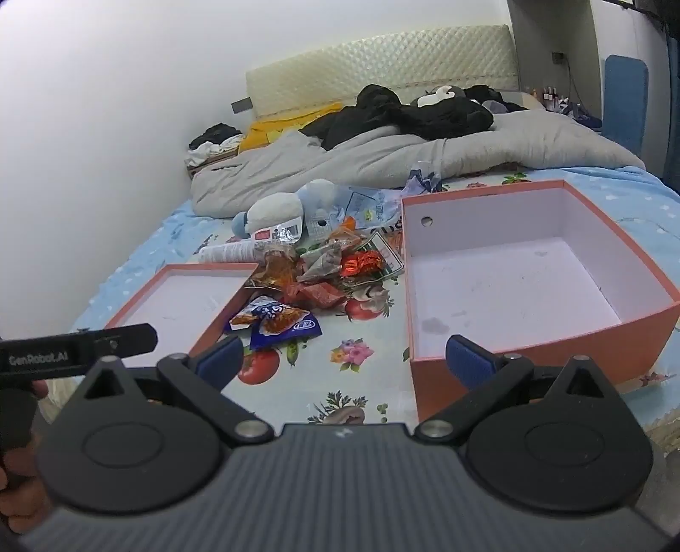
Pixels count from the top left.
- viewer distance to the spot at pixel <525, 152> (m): 0.71
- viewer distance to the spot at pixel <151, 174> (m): 1.59
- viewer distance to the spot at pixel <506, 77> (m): 1.56
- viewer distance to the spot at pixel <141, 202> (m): 1.53
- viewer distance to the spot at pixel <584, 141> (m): 0.67
